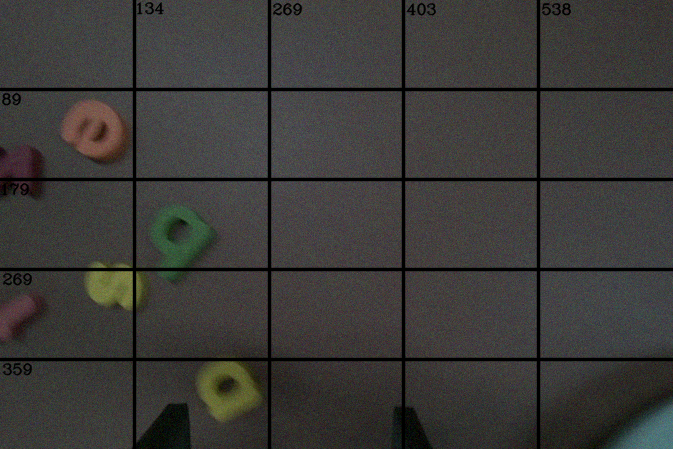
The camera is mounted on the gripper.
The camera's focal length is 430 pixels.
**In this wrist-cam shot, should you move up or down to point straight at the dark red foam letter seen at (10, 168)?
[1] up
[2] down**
[1]

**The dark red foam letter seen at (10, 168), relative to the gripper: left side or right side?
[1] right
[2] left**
[2]

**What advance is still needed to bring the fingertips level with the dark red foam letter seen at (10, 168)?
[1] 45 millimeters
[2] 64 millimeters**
[1]

